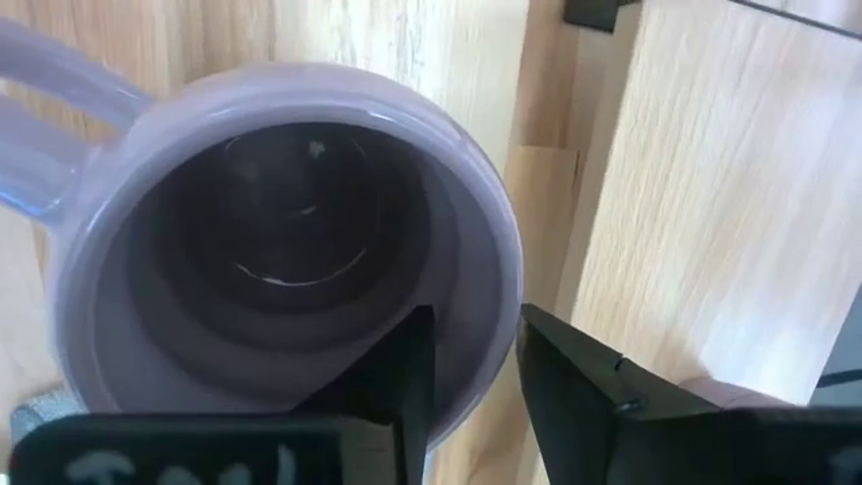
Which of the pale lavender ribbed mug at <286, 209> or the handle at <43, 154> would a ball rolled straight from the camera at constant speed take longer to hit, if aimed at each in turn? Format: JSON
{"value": "the pale lavender ribbed mug"}
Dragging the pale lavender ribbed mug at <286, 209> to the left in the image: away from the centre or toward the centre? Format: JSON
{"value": "away from the centre"}
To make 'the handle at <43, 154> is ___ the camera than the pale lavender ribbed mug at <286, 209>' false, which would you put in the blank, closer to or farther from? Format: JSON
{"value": "farther from"}
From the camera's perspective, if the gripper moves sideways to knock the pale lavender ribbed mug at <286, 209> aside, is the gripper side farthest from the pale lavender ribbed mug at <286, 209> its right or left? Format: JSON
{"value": "right"}
